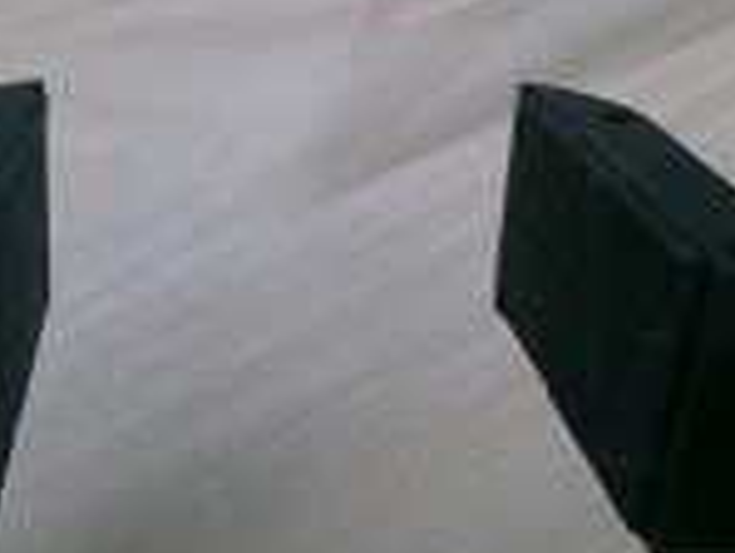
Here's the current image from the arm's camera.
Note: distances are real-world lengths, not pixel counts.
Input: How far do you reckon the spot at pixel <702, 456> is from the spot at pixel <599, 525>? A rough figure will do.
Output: The spot at pixel <599, 525> lies at a distance from the spot at pixel <702, 456> of about 63 mm.
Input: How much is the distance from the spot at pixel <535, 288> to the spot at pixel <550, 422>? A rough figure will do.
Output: The 3D distance between the spot at pixel <535, 288> and the spot at pixel <550, 422> comes to 48 mm.
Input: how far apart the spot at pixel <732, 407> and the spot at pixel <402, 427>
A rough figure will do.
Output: Measured point to point, the spot at pixel <732, 407> and the spot at pixel <402, 427> are 67 mm apart.
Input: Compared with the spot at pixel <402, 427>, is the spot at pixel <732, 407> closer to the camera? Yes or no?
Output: Yes.
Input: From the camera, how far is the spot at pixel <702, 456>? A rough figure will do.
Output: The spot at pixel <702, 456> has a depth from the camera of 85 mm.
